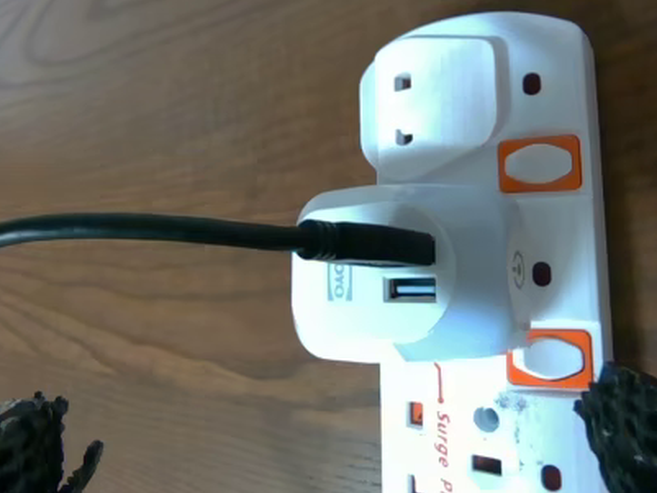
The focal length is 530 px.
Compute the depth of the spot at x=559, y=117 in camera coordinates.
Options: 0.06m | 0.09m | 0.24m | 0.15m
0.15m

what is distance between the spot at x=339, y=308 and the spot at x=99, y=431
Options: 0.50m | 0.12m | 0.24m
0.24m

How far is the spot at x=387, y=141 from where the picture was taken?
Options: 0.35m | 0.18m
0.18m

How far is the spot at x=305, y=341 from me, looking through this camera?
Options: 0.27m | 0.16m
0.16m

